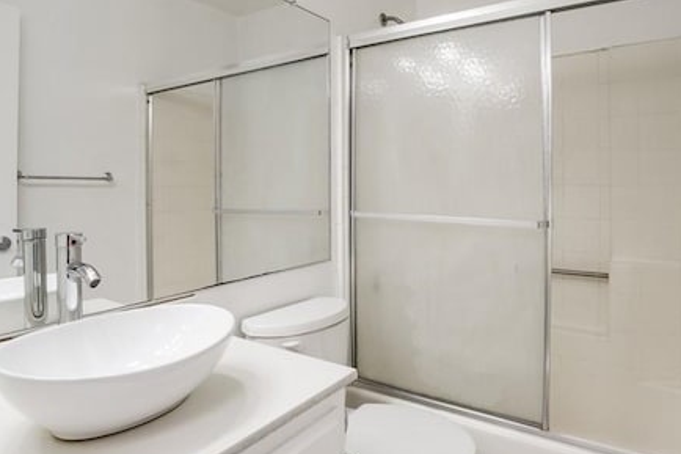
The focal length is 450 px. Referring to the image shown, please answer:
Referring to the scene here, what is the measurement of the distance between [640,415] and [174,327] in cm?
212

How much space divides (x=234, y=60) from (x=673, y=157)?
2003mm

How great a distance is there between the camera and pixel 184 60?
1401 mm

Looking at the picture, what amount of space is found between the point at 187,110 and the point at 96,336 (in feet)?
2.42

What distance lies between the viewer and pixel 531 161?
5.14 feet

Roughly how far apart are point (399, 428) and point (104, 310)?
951mm

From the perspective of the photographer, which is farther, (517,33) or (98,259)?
(517,33)

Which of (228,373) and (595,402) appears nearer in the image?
(228,373)

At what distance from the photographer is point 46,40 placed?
109 cm

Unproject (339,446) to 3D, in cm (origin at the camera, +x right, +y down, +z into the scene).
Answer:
(0, 47, 95)

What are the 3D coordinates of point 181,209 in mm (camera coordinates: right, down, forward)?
(-481, -52, 1391)

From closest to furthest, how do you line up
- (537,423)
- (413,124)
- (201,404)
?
(201,404) < (537,423) < (413,124)

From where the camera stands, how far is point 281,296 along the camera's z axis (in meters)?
1.75

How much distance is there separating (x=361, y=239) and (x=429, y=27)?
0.92 metres

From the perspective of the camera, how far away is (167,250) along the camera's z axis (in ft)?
4.43

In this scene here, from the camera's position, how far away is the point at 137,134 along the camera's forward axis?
1264mm

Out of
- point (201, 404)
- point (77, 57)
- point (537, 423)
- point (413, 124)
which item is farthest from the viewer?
point (413, 124)

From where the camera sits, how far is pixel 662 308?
2070mm

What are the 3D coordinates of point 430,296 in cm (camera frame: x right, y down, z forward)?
(38, 29, 185)

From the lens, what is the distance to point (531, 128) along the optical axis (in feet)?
5.14

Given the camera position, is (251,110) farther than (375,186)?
No

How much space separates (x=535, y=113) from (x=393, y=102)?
0.59m

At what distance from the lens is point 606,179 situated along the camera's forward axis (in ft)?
7.20
